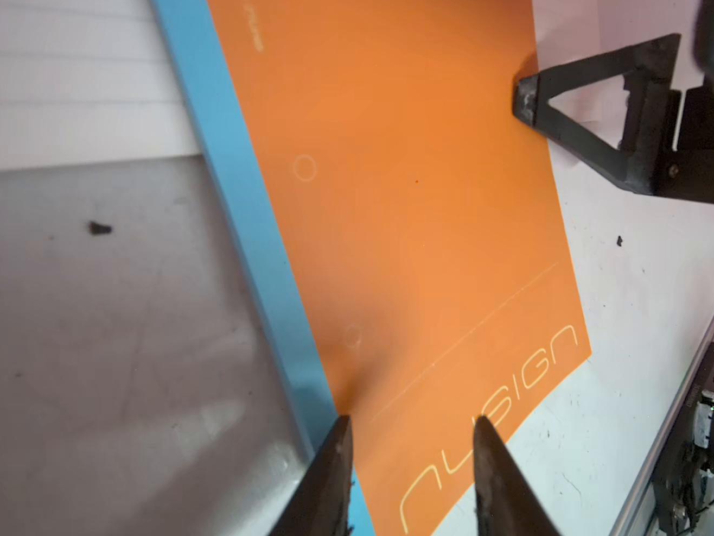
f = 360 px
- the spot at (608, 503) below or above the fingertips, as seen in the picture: below
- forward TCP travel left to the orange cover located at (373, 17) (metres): 0.066
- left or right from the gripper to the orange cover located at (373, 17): left
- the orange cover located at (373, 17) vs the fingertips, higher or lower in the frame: higher
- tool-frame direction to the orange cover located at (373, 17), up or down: up
